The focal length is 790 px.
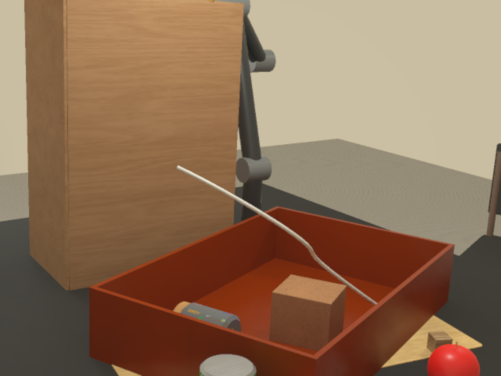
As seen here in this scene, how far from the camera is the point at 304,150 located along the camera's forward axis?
7.022 metres

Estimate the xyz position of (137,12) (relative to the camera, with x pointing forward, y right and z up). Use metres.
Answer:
(1.460, -0.210, 0.327)

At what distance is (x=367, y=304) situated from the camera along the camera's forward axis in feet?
5.001

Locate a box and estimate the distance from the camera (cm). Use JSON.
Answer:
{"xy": [307, 312], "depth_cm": 130.9}

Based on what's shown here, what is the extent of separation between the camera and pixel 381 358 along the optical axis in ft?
4.170

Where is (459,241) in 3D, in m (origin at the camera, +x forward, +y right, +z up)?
(4.685, 1.245, -0.320)

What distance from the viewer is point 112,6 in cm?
143.1

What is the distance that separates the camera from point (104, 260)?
154.9 cm

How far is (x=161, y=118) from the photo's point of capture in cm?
154.1

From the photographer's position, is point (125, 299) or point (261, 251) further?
point (261, 251)

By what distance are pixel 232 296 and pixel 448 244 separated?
43.5cm

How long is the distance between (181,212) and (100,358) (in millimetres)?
439

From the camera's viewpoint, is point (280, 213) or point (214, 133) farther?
point (280, 213)

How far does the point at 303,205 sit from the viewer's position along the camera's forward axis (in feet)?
7.175

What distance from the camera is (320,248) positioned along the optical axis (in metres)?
1.686

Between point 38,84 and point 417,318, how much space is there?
2.782 ft

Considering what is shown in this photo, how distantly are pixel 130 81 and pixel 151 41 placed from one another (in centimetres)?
8.6

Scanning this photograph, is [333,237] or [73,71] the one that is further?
[333,237]
